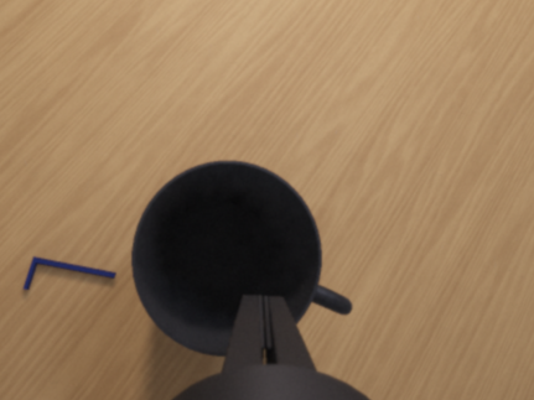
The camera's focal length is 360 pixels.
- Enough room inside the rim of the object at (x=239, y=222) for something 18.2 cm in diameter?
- No
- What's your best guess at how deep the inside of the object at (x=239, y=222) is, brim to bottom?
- About 10.1 cm
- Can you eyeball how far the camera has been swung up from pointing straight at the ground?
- About 14 degrees
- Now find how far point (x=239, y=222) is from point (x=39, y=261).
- About 14.7 cm
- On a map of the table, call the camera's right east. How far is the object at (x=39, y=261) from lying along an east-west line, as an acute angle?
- About 10 degrees
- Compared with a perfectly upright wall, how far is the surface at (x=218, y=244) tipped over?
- About 90 degrees
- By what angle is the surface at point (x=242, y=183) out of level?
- About 87 degrees
